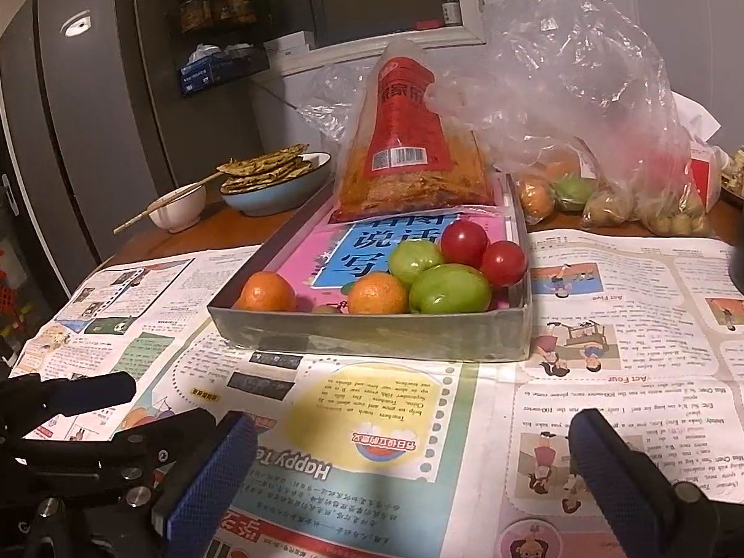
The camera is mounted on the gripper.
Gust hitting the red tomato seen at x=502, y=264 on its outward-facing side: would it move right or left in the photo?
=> Left
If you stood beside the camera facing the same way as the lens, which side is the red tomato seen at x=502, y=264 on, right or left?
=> Right
